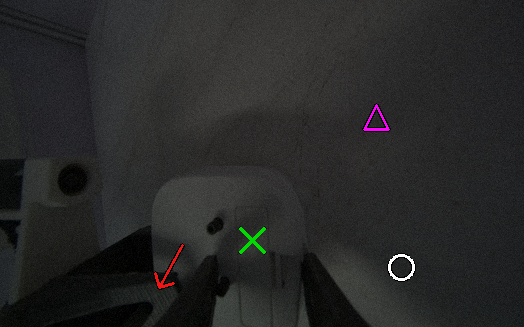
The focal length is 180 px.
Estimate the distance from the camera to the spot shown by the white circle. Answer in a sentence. It's 89 millimetres away.
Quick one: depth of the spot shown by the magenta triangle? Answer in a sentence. It's roughly 91 millimetres from the lens.
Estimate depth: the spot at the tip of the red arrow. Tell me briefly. Close to 92 millimetres.
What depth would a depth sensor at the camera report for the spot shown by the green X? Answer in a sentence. That's 90 millimetres.
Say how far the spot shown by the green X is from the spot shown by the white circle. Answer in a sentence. The distance is about 74 millimetres.
